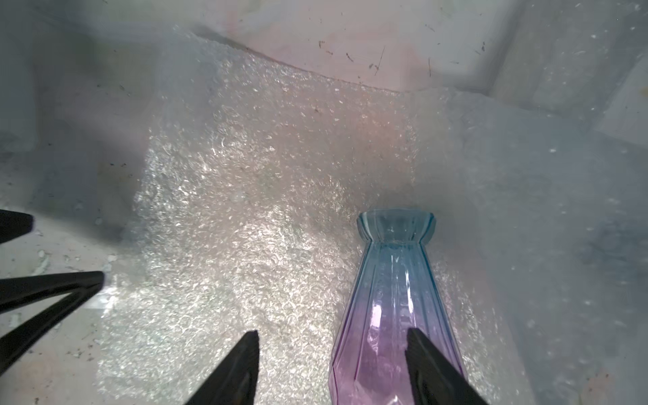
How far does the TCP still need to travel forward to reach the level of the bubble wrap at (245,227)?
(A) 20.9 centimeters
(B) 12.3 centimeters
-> (B)
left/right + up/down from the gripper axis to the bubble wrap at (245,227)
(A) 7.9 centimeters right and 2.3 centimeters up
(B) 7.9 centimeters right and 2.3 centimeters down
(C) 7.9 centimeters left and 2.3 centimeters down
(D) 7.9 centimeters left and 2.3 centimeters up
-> (C)
